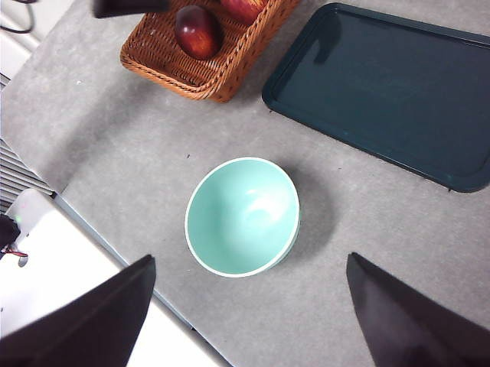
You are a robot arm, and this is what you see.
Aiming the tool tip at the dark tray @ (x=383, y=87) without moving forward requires 6 inches to the right and 1 inch up.
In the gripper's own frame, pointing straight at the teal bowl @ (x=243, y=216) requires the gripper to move down.
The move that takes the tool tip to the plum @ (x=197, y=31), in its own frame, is 3 inches to the left, 4 inches up and 15 inches forward.
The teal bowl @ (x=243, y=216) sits 10 inches from the gripper's fingertips.
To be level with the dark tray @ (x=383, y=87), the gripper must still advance 11 inches.
